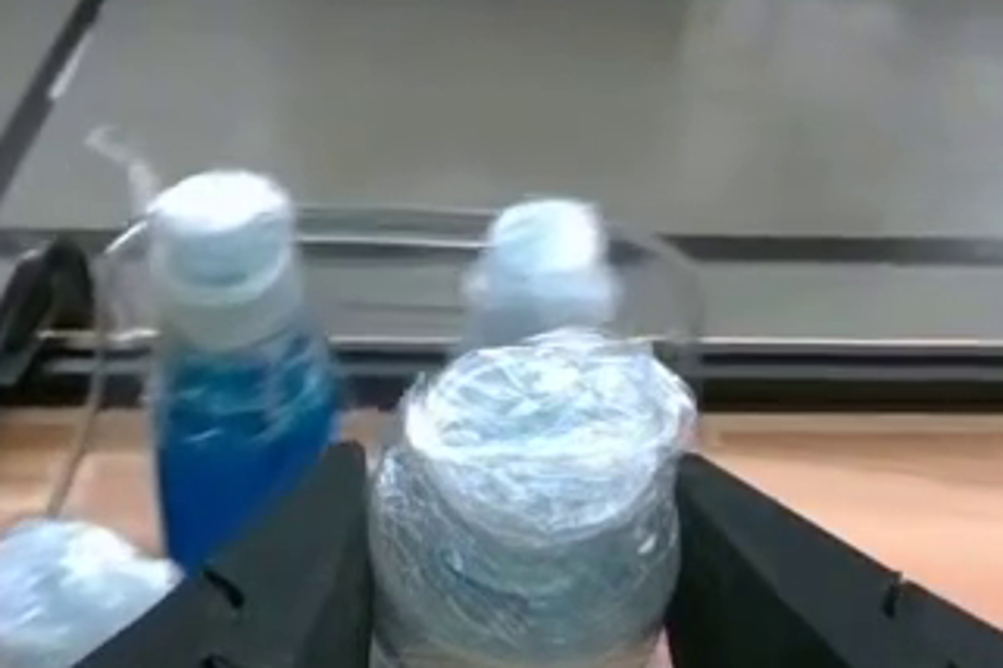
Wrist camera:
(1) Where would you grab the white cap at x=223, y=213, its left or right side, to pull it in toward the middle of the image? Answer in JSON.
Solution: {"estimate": "right"}
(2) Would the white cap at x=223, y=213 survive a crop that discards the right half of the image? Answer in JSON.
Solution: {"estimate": "yes"}
